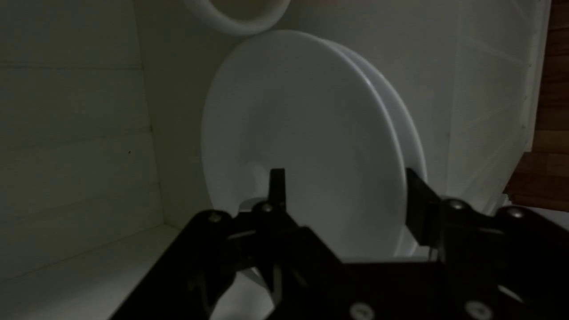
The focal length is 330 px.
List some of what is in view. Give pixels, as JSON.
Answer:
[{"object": "white plate", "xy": [307, 124]}, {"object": "bottom shelf", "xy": [424, 80]}]

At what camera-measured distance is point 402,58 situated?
0.185 metres

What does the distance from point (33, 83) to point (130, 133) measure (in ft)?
0.297

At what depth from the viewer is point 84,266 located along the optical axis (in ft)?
1.007

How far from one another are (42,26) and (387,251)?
30.9 cm

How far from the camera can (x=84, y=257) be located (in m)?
0.319

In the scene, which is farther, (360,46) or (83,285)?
(83,285)

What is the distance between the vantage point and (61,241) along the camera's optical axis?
1.000ft

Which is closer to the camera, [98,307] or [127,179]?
[98,307]

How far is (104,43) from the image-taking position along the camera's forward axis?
0.994ft

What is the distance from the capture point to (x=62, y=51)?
0.911 ft

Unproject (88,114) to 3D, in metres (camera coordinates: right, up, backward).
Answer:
(-0.184, 0.044, -0.302)

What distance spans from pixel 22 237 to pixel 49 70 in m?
0.144

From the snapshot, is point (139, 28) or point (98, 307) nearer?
point (98, 307)

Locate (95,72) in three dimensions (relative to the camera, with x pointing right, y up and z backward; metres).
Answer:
(-0.176, 0.083, -0.301)

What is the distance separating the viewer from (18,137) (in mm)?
264

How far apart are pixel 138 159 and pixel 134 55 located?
107mm

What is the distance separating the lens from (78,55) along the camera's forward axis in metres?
0.288
